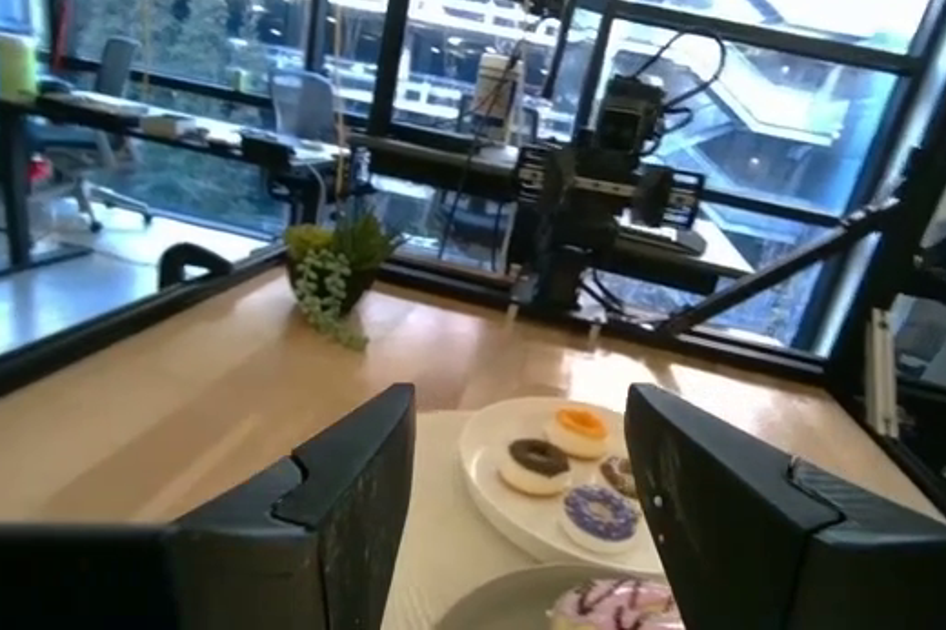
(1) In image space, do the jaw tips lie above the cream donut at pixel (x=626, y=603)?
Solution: Yes.
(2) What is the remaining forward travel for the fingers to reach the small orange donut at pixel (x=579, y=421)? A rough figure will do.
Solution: About 313 mm.
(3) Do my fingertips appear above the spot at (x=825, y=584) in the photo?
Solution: Yes.
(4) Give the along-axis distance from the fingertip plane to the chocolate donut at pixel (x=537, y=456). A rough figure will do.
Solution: About 259 mm.
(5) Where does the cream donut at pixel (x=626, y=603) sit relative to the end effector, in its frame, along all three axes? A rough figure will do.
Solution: 65 mm to the right, then 178 mm down, then 124 mm forward.
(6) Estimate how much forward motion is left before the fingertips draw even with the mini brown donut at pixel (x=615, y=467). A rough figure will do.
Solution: About 268 mm.
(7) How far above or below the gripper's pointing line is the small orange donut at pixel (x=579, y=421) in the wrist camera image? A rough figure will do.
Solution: 188 mm down.
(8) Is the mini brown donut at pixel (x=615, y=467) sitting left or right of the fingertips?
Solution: Right.
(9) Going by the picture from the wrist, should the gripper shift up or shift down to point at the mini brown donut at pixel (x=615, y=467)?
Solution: Down.
